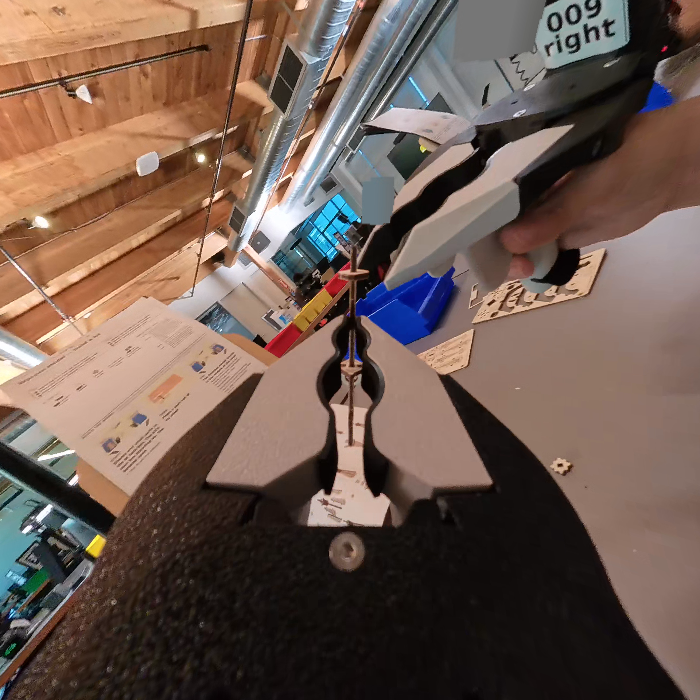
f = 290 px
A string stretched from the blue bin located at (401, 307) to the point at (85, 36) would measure 118 inches.
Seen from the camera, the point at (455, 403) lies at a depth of 3 inches.
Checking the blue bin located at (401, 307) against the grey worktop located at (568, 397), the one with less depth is the grey worktop.
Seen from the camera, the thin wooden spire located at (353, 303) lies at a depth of 6 inches.
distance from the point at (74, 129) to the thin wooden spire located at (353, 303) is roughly 163 inches
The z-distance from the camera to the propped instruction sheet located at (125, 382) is 21 inches.
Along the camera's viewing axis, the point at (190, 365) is 22 inches out.
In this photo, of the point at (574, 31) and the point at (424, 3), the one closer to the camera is the point at (574, 31).
